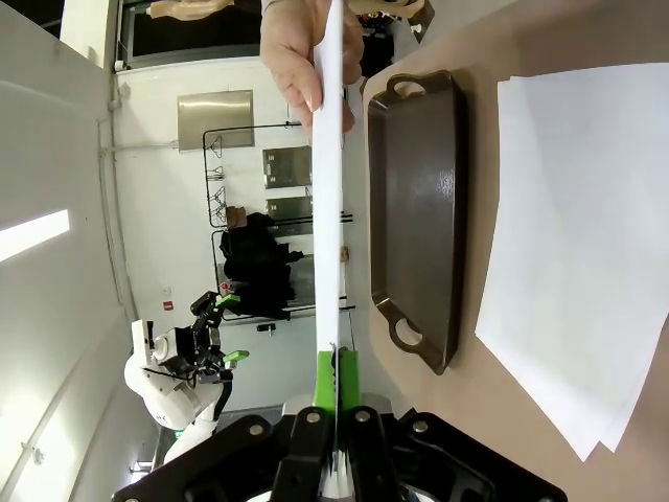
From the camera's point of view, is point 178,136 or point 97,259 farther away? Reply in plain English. Point 178,136 is further away.
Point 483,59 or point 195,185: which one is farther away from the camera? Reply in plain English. Point 195,185 lies farther out.
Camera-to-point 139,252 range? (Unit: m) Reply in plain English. Depth: 3.96 m.
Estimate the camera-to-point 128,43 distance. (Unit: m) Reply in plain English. Looks like 3.37 m.
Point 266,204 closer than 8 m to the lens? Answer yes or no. Yes
